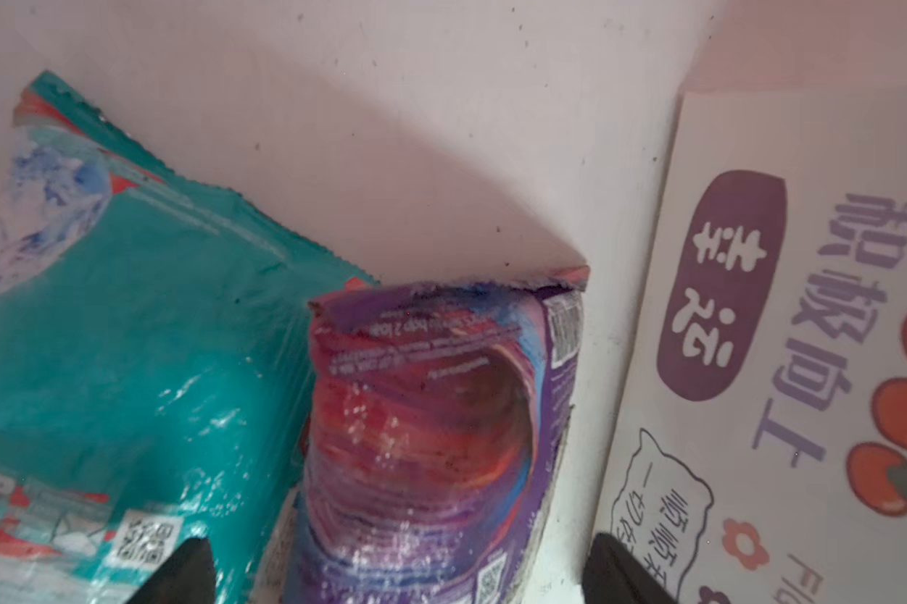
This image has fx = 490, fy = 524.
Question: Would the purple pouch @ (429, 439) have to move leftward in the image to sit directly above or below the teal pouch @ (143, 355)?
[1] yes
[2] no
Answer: [1]

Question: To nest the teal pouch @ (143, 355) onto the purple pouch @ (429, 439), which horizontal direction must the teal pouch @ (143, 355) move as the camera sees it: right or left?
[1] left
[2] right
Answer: [2]

